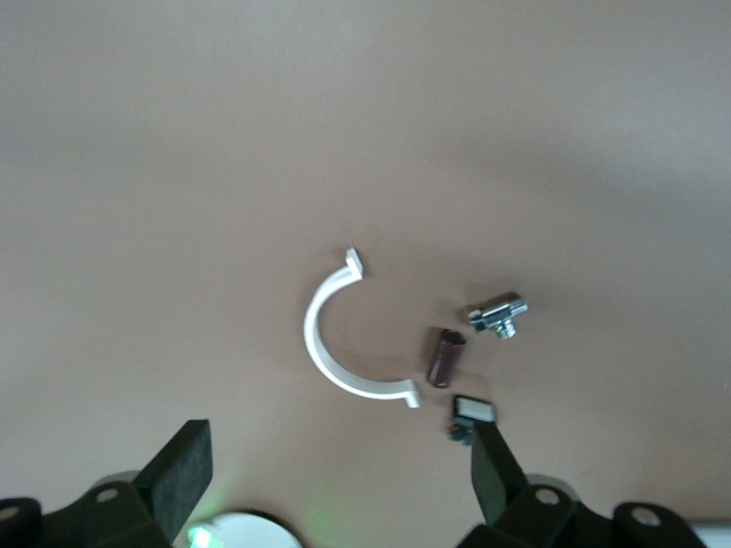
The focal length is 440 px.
Query: From the camera's perspective on the wrist, up or down to point at the white curved clamp?
Result: up
Query: What advance is still needed to bring the fingertips level with the brown cylinder (cm)? No need to be exact.
Result: 32
Query: Is the brown cylinder on the left or right of the gripper as seen in the photo?
Result: right
Query: how far in front of the tool tip is the white curved clamp, along the approach
Give it in cm. No need to be exact.
Result: 30
